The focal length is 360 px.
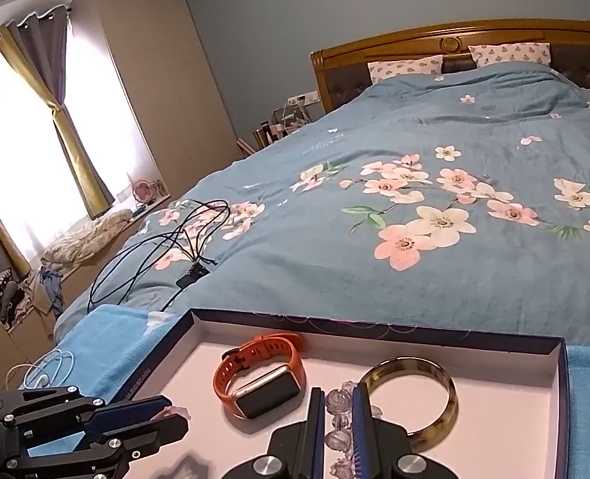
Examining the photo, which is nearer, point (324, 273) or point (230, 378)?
point (230, 378)

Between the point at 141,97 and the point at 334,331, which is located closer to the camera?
the point at 334,331

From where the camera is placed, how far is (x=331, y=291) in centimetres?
43.5

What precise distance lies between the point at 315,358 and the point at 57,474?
18.9cm

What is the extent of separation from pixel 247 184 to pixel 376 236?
74.4 centimetres

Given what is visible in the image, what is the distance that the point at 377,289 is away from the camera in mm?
404

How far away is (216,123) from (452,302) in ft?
9.181

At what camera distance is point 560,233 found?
393mm

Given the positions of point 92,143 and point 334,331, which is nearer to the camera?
point 334,331

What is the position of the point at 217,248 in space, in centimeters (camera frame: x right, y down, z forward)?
(-17.6, 1.6, 79.7)

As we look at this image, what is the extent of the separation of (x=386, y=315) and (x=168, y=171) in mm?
2404

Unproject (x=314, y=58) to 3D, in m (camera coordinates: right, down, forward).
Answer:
(0.096, -1.255, 2.209)

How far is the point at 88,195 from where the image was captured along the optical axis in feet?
7.392

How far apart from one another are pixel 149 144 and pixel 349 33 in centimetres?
152.4

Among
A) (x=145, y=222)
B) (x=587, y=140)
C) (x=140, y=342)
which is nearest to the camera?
(x=140, y=342)

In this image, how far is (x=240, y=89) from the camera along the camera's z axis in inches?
106.09

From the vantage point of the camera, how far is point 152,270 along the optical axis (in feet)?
2.621

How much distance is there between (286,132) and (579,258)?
2312 millimetres

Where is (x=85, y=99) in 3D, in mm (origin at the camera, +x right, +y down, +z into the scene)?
(-1543, -1107, 2149)

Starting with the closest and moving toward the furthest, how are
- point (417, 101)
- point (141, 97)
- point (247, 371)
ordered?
point (247, 371) < point (417, 101) < point (141, 97)

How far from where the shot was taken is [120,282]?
0.832 metres

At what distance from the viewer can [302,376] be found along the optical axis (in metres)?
0.225

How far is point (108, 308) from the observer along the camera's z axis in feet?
1.555
